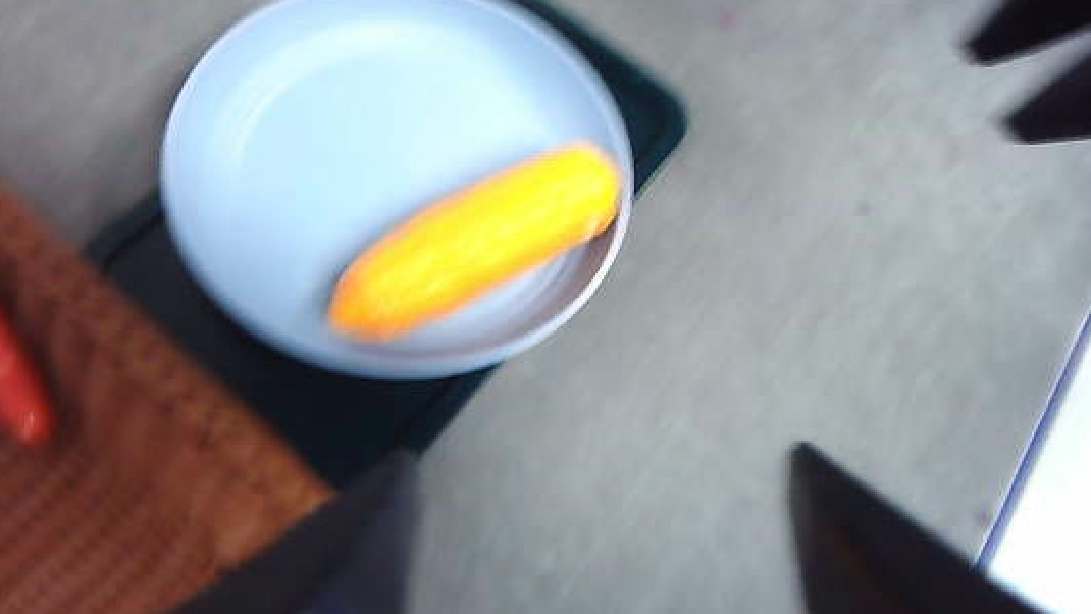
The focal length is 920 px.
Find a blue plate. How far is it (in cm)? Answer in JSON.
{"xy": [327, 107], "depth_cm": 45.3}
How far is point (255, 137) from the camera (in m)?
0.44
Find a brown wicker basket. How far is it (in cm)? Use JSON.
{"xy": [60, 557], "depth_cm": 33.8}
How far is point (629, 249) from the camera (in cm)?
45.7
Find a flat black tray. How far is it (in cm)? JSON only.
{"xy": [641, 107], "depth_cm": 49.1}
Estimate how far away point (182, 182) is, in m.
0.40
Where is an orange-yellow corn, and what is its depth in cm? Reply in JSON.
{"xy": [478, 239], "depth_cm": 40.0}
